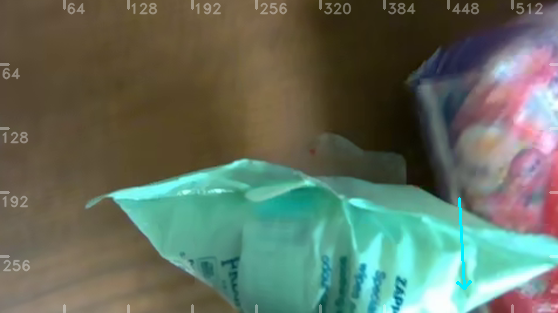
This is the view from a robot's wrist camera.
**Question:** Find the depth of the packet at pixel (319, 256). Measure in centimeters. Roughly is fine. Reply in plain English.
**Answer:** 7cm, roughly.

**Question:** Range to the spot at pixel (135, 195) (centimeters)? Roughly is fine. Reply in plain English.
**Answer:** Maybe 9cm.

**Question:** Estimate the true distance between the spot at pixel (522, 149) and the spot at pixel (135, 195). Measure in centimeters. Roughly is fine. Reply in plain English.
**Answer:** Best guess: 10cm.

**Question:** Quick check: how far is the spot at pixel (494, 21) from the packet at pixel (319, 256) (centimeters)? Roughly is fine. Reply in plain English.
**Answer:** That's roughly 13cm.

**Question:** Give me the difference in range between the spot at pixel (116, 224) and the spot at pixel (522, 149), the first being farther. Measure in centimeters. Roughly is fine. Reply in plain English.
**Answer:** The gap is 5cm.

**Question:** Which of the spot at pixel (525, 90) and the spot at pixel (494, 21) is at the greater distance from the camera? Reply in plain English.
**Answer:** The spot at pixel (494, 21) is more distant.

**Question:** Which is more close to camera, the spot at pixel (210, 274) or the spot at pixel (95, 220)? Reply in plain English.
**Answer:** The spot at pixel (210, 274) is nearer the lens.

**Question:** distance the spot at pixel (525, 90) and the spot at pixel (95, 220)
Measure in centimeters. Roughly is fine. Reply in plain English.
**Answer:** Just about 14cm.

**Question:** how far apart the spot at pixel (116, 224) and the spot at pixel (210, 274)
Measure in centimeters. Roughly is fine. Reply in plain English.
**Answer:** My estimate is 8cm.

